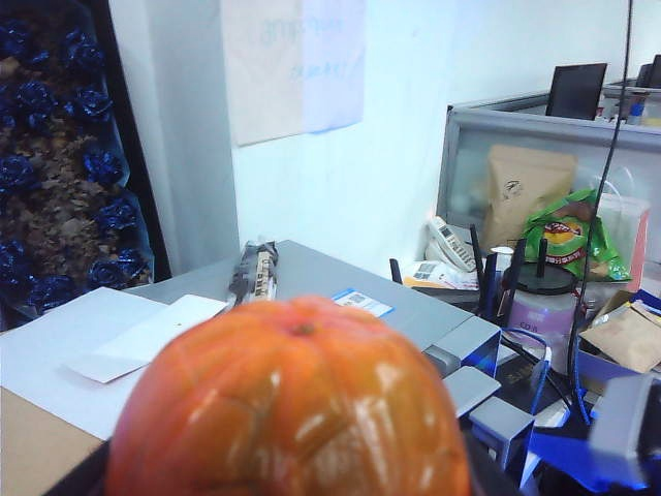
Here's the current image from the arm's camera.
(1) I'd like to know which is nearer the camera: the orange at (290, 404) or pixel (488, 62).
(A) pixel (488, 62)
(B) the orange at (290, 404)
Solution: (B) the orange at (290, 404)
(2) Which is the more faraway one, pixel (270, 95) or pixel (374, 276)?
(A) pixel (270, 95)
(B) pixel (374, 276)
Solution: (A) pixel (270, 95)
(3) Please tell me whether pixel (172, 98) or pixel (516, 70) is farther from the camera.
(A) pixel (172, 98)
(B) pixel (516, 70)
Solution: (B) pixel (516, 70)
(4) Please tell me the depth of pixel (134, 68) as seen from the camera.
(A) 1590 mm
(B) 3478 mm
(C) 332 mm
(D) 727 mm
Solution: (D) 727 mm
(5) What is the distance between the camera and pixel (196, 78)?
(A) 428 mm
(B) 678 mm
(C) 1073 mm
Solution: (B) 678 mm
